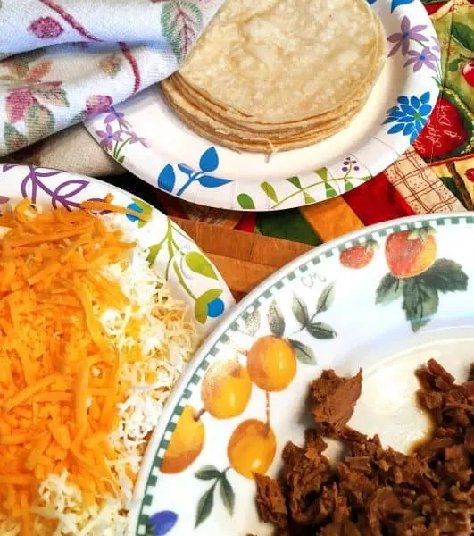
Q1. Measure the shredded beef at (335,399) for me, longest side.
[A] 0.024 m [B] 0.017 m [C] 0.049 m [D] 0.034 m
A1. [D]

